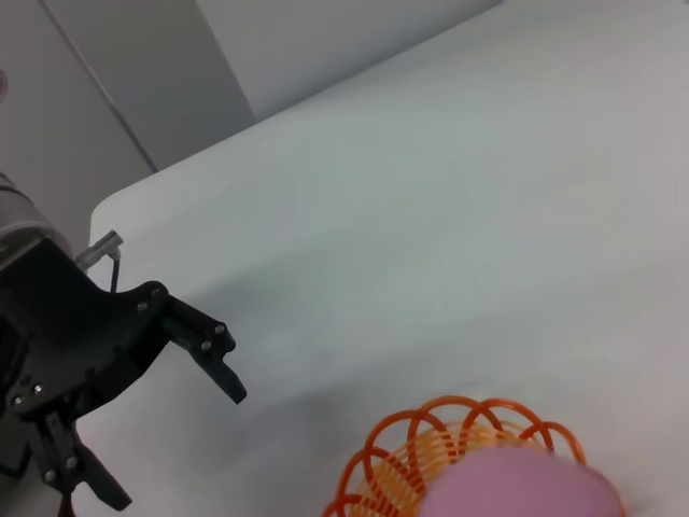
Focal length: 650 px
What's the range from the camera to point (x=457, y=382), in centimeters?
36.9 centimeters
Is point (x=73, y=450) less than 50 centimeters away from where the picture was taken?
yes
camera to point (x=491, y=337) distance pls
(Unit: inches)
15.1 inches
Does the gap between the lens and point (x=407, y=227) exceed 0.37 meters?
yes
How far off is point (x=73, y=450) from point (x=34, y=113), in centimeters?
85.8 centimeters
